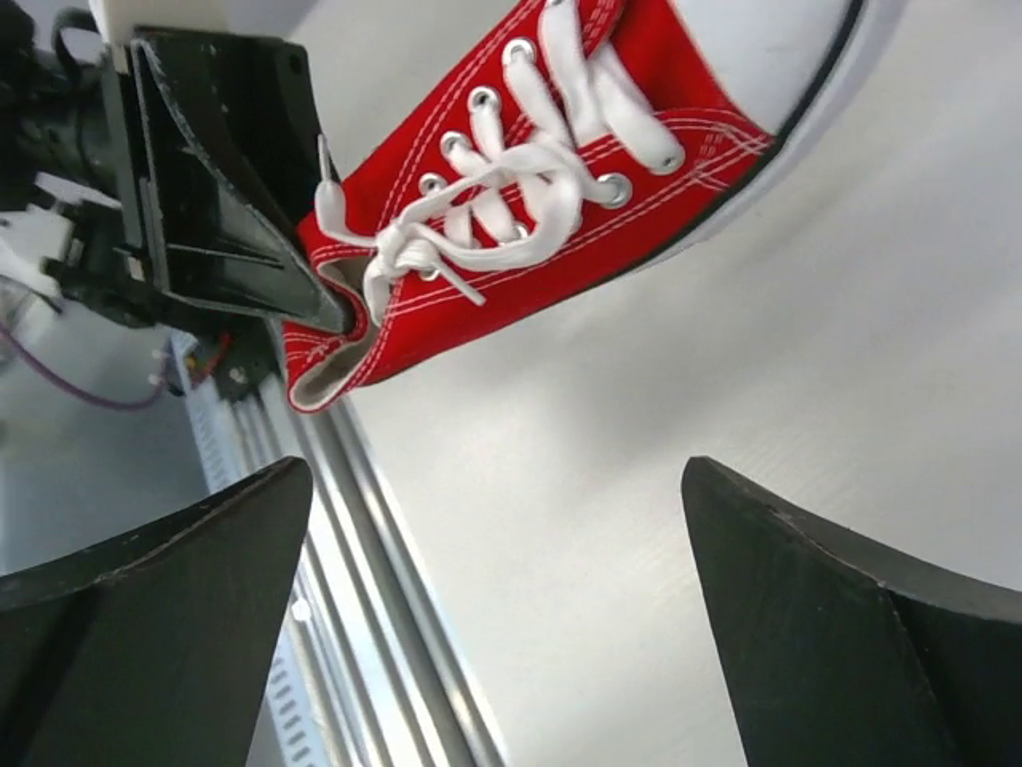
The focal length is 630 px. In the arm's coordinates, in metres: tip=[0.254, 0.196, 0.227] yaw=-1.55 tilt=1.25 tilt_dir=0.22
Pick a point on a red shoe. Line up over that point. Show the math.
Red shoe: at (604, 131)
Spot straight below the gripper: (706, 540)
Offset right in the image ≈ 0.032 m, ignoring height (the point only appears left of the landing spot because of the viewpoint)
Offset up in the image ≈ 0.087 m
Image right, in the arm's axes = (cos(yaw), sin(yaw)) = (cos(-1.55), sin(-1.55)) = (0.021, -1.000)
Image up, in the arm's axes = (-sin(yaw), cos(yaw)) = (1.000, 0.021)
Move = offset right * image right + offset up * image up = 0.032 * (0.021, -1.000) + 0.087 * (1.000, 0.021) = (0.088, -0.030) m
Target = tip + move = (0.254, 0.196) + (0.088, -0.030) = (0.342, 0.166) m
Length of the move = sqrt(0.088^2 + (-0.030)^2) = 0.093 m
Lined up before the move (within 0.02 m)? 0.093 >= 0.02, so no
